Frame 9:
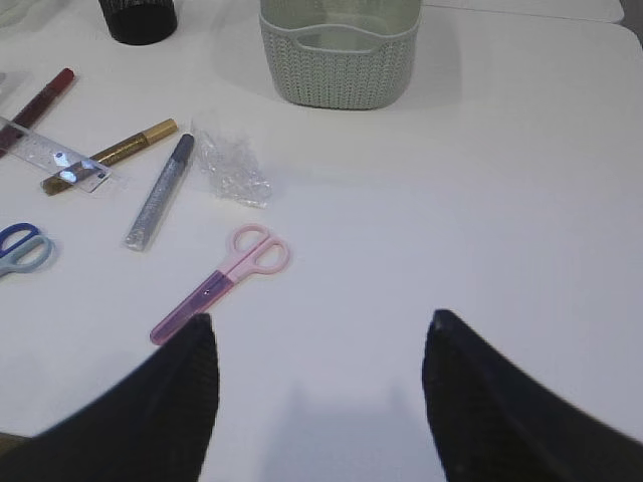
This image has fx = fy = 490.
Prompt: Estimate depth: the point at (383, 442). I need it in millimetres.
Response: 311 mm

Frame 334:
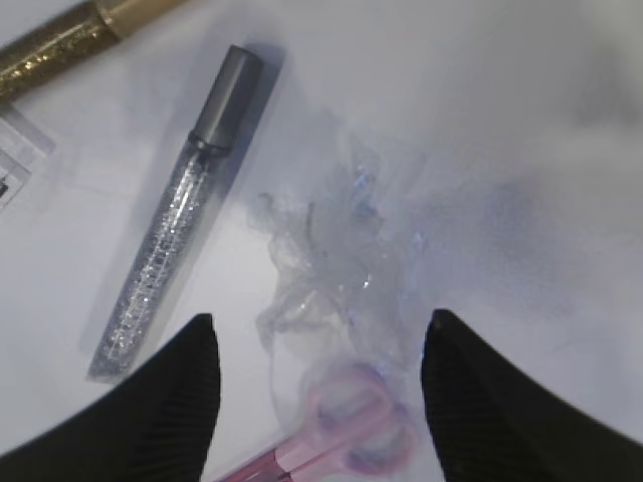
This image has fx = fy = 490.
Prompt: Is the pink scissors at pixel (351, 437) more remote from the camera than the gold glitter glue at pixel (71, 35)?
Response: Yes

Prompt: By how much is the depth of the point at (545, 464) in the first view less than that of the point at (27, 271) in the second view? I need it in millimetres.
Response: 116 mm

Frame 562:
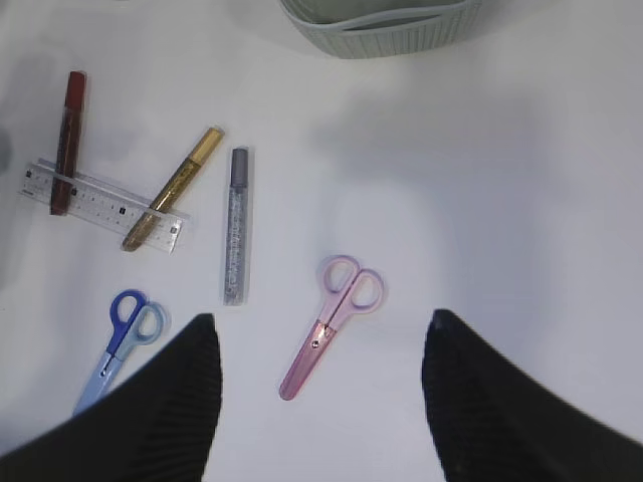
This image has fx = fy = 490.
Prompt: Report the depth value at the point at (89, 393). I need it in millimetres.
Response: 427 mm

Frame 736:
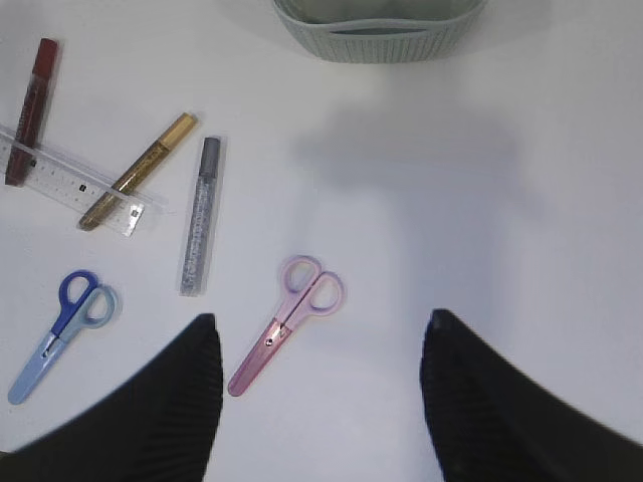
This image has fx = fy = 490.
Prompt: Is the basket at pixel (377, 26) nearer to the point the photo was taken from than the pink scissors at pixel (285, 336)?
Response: Yes

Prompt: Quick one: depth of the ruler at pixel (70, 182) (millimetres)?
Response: 410 mm

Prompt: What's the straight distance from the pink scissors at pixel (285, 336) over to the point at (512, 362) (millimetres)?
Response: 172 mm

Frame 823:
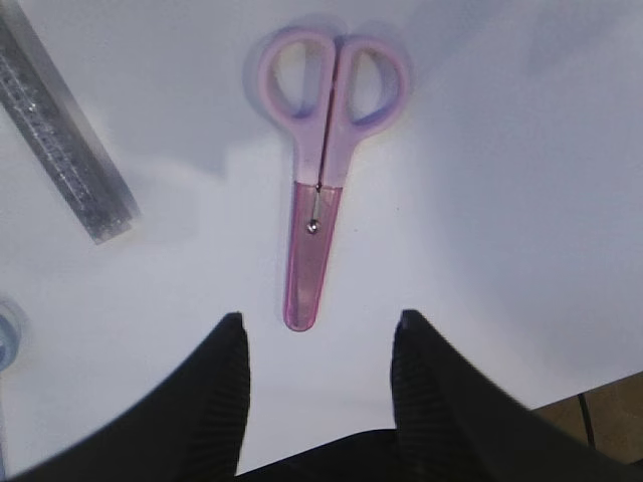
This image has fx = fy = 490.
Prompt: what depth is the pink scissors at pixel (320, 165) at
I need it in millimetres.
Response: 182 mm

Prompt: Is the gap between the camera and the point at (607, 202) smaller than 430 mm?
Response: Yes

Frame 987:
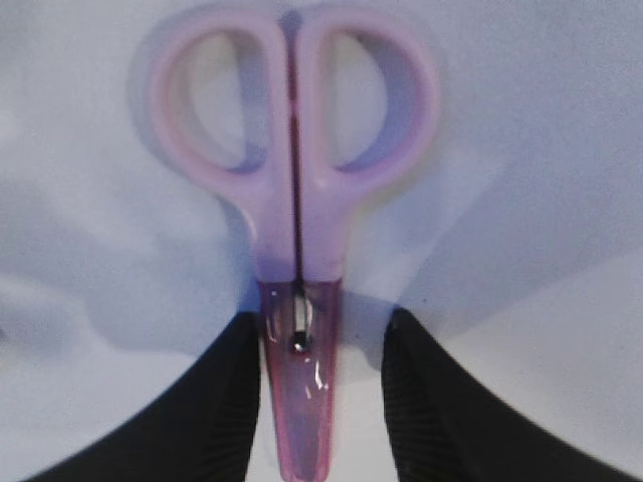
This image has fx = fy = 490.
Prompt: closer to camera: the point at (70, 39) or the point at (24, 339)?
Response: The point at (70, 39)

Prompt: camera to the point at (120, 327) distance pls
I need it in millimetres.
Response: 118 mm

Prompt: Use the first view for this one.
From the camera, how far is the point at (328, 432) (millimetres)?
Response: 315 mm

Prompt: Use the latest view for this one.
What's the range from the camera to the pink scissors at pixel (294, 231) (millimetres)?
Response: 102 mm

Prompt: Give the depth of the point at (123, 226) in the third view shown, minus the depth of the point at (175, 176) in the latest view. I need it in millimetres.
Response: 326 mm

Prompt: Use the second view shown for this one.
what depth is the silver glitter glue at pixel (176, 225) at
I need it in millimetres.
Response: 163 mm

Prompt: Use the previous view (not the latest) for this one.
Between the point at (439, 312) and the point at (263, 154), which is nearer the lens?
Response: The point at (263, 154)

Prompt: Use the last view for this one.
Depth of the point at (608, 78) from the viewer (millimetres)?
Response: 93 mm

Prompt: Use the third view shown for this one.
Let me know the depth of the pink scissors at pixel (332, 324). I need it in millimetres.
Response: 387 mm

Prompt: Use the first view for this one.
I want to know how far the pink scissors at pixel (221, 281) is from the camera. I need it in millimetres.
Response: 375 mm

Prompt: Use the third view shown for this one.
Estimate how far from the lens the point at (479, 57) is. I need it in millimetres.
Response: 384 mm

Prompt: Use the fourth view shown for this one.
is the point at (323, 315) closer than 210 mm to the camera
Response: No

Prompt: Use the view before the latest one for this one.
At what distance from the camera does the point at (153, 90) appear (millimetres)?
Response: 174 mm

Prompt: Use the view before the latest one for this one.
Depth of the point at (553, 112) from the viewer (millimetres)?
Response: 183 mm

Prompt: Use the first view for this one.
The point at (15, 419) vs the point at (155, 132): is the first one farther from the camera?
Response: No

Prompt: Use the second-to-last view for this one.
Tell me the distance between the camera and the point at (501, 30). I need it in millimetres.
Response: 171 mm

